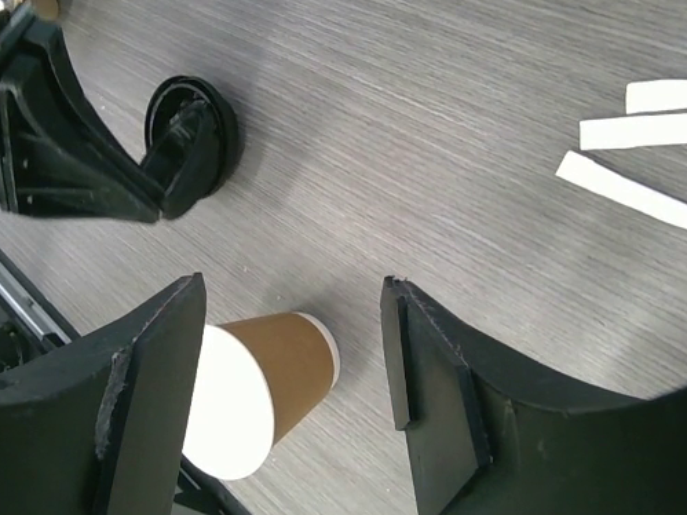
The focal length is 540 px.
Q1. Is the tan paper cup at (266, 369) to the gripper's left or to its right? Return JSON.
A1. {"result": "left"}

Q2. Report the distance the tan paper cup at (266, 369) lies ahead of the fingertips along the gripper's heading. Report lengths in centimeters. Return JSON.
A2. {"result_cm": 4.1}

